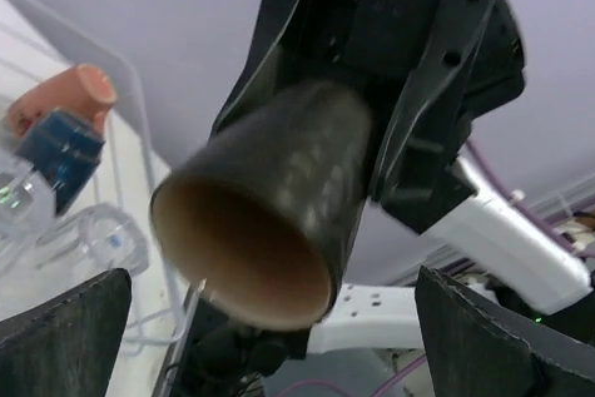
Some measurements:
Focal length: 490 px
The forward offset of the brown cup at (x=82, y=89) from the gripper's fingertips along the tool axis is 30.6 centimeters.
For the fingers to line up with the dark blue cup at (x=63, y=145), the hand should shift 18.4 centimeters to the left.
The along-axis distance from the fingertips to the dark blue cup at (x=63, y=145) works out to 24.0 centimeters.
